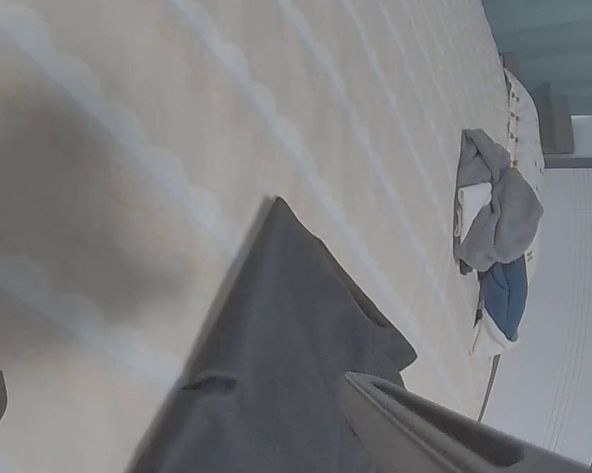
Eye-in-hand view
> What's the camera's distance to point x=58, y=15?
about 107 millimeters
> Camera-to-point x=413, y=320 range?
about 464 millimeters
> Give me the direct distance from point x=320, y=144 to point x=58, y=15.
about 189 millimeters
